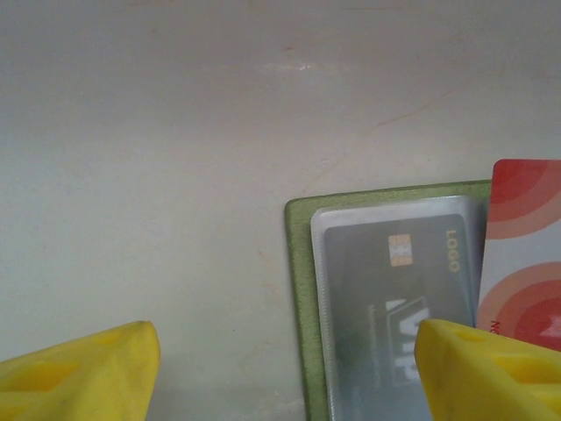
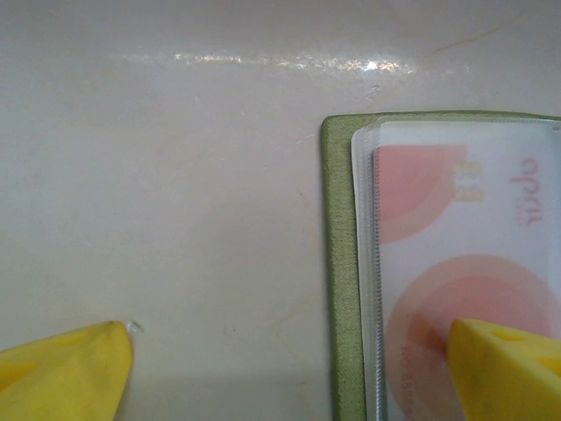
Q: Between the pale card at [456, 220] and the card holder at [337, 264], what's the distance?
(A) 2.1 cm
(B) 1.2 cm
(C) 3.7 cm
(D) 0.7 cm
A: C
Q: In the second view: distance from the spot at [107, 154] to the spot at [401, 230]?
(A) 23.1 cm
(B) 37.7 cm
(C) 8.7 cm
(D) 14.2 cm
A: C
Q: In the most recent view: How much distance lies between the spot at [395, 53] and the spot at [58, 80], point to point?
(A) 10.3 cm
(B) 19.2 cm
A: A
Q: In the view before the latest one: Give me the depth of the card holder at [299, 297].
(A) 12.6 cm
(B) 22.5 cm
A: A
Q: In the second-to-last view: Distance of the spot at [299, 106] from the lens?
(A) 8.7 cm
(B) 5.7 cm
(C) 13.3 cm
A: C
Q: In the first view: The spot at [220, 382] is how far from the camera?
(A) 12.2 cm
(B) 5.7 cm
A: A
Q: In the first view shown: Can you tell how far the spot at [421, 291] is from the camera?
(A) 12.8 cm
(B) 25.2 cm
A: A
